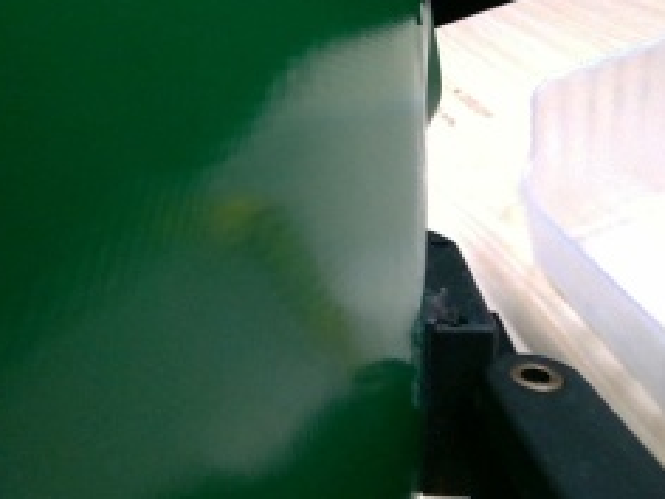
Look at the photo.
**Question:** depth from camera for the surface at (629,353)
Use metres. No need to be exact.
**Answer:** 0.25 metres

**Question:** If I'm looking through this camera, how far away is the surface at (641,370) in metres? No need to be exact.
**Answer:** 0.24 metres

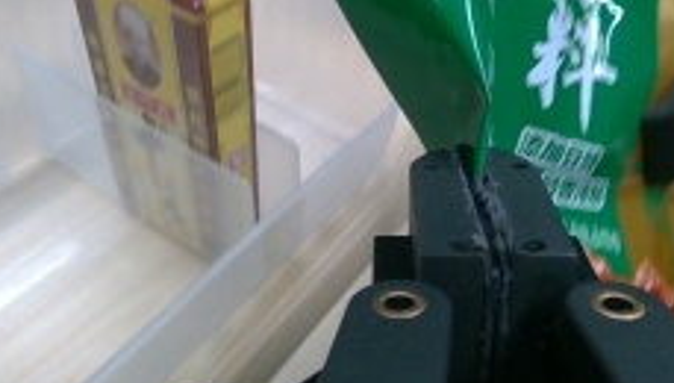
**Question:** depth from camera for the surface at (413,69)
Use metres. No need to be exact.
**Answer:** 0.13 metres

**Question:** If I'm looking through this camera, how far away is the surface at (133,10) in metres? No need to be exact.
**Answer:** 0.21 metres

